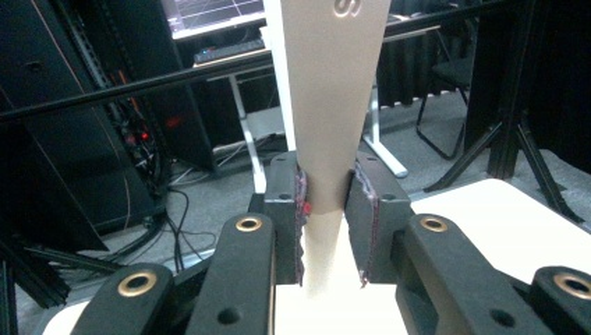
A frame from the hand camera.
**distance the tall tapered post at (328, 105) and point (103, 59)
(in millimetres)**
1896 mm

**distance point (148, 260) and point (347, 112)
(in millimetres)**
1504 mm

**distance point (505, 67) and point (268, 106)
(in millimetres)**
1193 mm

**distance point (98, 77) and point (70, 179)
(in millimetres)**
532 mm

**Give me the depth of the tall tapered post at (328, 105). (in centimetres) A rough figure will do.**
8 cm

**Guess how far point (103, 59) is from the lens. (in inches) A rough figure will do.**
62 in

